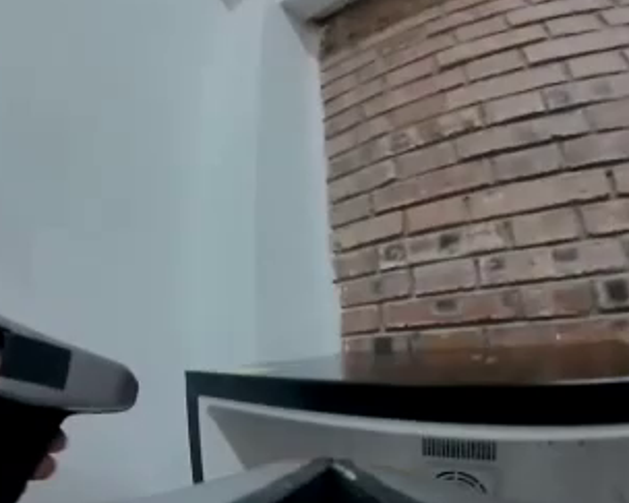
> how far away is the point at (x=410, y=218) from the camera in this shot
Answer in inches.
23 inches
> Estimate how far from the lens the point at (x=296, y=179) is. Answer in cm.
66 centimeters
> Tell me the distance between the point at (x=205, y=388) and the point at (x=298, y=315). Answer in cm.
32 centimeters
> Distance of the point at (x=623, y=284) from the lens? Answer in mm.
336 millimeters
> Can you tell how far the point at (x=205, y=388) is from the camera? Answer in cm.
25 centimeters
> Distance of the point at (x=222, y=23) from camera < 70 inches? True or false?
true
